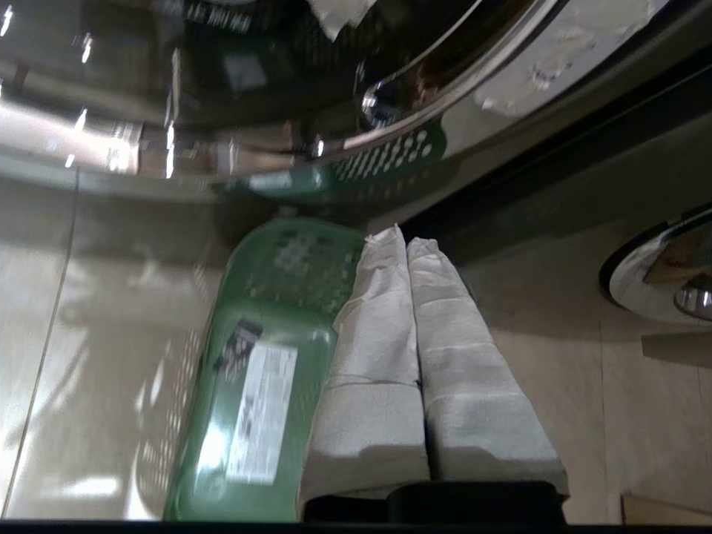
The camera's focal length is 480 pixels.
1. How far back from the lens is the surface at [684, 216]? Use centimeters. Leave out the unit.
37.7
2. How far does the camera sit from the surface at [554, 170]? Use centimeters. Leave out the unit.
38.4
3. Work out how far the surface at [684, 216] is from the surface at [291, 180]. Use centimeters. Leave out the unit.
31.6
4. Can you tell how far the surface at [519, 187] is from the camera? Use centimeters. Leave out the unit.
41.2
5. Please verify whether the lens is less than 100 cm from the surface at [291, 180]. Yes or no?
Yes
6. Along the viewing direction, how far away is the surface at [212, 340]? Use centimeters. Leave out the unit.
65.9
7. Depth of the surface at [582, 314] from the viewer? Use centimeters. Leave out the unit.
75.2
